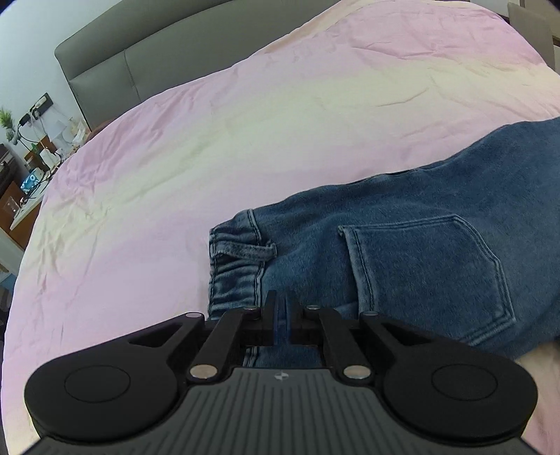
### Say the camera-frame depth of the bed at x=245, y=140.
38 cm

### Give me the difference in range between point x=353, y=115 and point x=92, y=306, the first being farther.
10 cm

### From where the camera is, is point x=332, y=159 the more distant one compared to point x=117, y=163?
no

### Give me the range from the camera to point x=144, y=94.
74 cm

